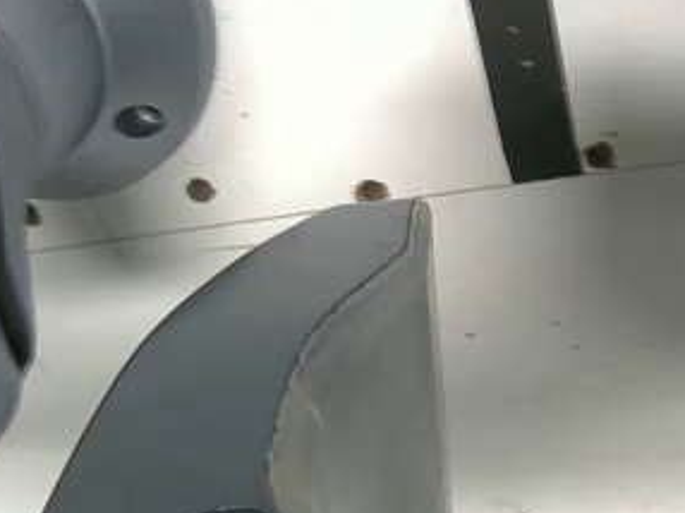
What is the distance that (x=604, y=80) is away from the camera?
237 mm

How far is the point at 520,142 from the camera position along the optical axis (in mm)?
252

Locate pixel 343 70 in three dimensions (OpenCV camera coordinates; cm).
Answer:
(0.1, -4.9, 25.0)

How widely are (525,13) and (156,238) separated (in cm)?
13.2

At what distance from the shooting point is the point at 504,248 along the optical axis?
27.1 cm

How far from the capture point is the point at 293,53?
0.250m

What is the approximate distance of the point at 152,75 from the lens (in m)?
0.243

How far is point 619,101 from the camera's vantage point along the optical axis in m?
0.239

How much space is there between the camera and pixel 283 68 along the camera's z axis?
0.830 ft

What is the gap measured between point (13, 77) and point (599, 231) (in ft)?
0.515

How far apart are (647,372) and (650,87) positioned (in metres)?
0.097

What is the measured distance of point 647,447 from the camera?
0.306 meters

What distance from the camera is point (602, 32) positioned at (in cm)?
23.0

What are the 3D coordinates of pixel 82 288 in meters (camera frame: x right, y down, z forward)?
(-0.084, 0.011, 0.312)

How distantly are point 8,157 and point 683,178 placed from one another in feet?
0.551

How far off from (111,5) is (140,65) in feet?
0.052

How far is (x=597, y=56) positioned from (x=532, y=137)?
2.8cm

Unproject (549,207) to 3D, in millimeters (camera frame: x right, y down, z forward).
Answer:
(59, -14, 261)
